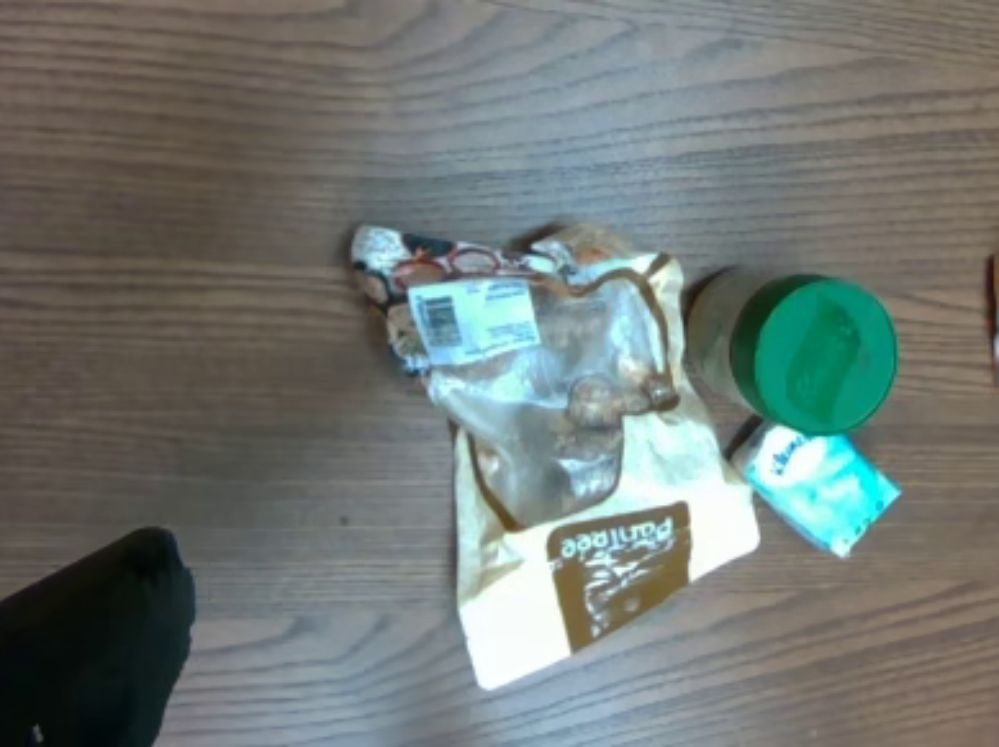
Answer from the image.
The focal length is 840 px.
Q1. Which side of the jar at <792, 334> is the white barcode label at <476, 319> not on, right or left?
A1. right

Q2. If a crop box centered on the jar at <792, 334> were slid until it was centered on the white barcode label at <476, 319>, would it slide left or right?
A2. left

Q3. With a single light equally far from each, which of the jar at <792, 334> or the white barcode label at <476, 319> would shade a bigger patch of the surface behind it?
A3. the jar

